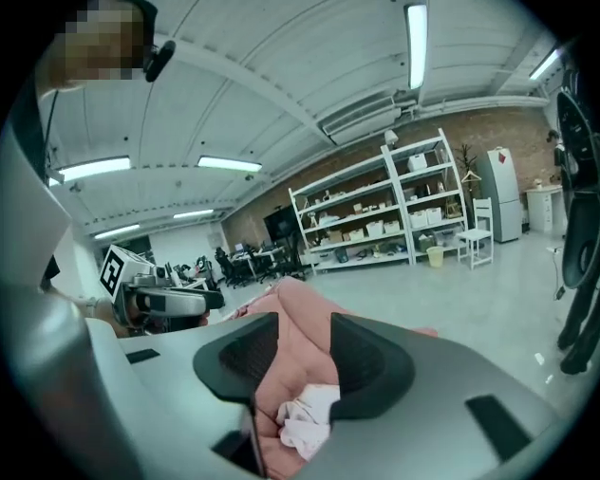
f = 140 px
Seen from the camera, the surface at [396, 155] lies at a depth of 2.08 meters.
Seen from the camera, the surface at [308, 139] lies at a depth of 3.02 meters.
Seen from the camera, the surface at [238, 151] lies at a depth of 2.68 meters.
Seen from the camera, the surface at [371, 249] lies at a depth of 3.19 meters.
Seen from the camera, the surface at [245, 149] lies at a depth of 2.71 meters.
